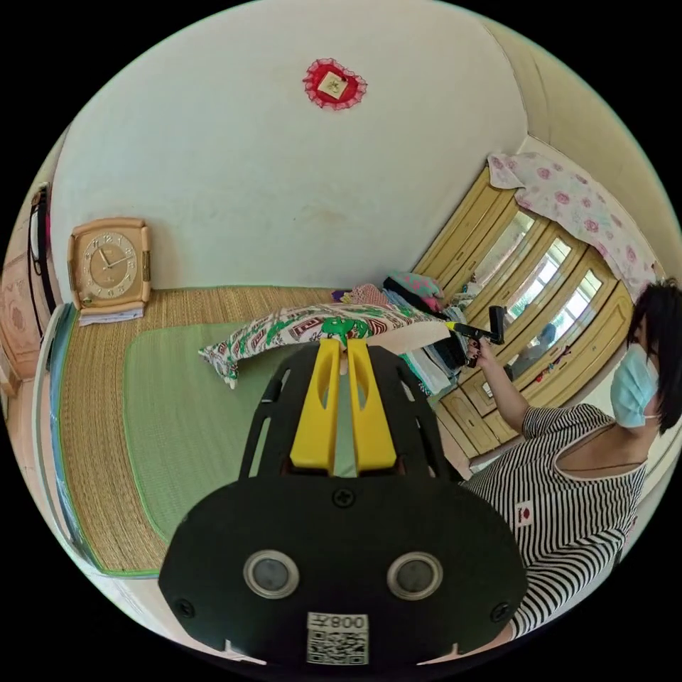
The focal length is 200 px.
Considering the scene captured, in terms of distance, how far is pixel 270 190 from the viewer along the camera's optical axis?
0.661 meters

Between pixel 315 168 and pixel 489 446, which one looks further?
pixel 489 446

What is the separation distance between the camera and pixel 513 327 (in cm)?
127.7

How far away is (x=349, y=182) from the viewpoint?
814 millimetres

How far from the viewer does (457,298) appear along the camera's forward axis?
153.7cm

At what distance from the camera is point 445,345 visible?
49.78 inches

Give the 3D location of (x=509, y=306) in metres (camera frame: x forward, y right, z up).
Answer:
(1.280, 1.345, 0.338)

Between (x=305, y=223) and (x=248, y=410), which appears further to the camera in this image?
(x=305, y=223)

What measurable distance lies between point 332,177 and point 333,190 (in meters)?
0.066

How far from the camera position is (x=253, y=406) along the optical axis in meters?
0.616

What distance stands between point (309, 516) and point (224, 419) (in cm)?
63.7

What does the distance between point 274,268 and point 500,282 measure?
1643 millimetres

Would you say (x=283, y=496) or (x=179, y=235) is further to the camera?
(x=179, y=235)

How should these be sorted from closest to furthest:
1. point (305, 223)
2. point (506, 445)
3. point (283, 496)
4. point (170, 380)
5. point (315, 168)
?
point (283, 496)
point (170, 380)
point (315, 168)
point (305, 223)
point (506, 445)

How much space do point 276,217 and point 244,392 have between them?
2.541 feet

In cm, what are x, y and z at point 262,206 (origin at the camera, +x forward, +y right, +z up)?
(70.4, -35.9, 61.9)

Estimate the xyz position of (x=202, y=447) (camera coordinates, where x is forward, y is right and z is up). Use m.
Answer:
(0.448, -0.408, -0.284)

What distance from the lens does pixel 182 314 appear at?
0.663 meters

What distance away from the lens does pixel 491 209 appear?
111.0cm

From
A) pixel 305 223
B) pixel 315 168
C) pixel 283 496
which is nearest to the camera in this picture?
pixel 283 496

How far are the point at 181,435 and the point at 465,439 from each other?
2232 mm

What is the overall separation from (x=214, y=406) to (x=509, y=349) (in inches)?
76.46

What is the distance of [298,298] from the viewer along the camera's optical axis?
1135 mm
